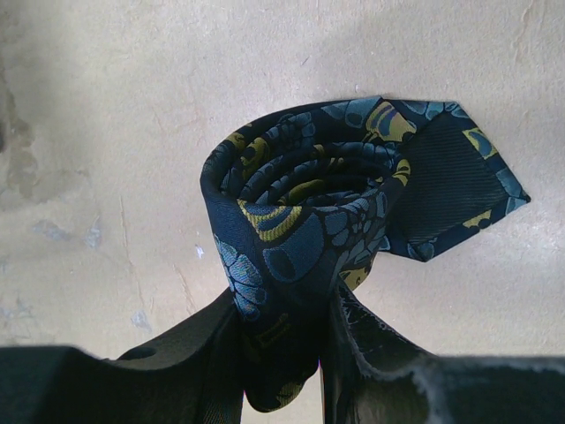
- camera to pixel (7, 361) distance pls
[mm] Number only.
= 35
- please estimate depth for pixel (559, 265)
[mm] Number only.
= 171
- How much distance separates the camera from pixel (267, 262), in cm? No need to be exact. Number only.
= 10
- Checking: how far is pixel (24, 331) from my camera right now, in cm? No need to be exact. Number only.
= 34
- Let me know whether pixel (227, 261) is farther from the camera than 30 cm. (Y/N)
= N
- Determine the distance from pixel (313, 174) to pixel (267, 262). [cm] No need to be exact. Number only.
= 8
